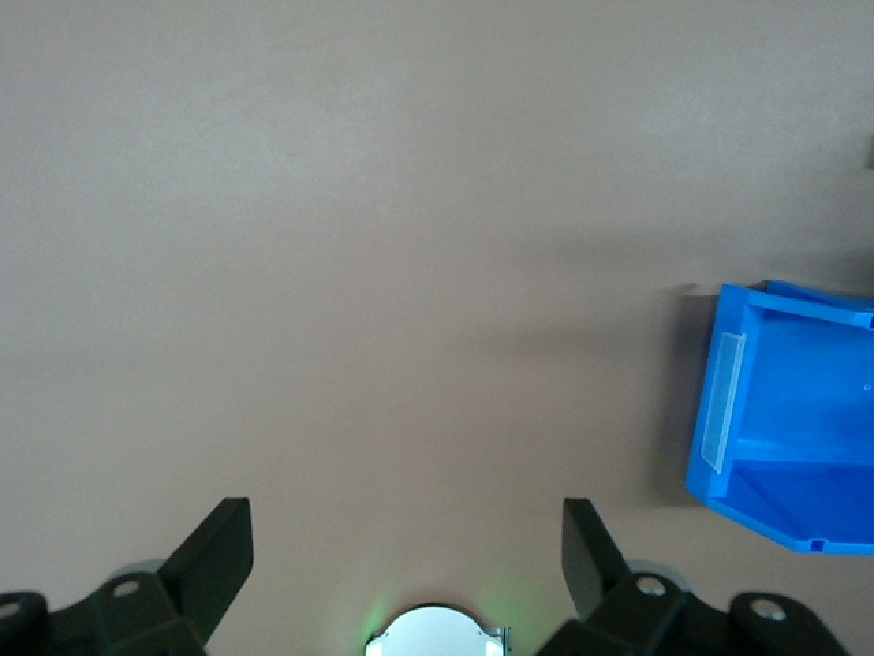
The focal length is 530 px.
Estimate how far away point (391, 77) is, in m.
0.54
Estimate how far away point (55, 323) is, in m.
0.62
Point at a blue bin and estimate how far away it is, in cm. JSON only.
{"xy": [781, 461], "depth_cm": 64.3}
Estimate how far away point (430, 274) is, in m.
0.59
